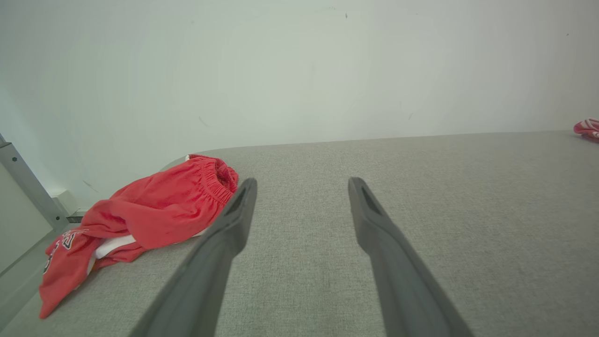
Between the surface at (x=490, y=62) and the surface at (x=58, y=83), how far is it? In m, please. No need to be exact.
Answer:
1.15
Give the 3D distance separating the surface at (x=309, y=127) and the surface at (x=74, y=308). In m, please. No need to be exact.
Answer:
0.57
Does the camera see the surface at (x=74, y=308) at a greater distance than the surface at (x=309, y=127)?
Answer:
no
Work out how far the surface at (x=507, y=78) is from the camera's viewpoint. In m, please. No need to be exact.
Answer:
0.58
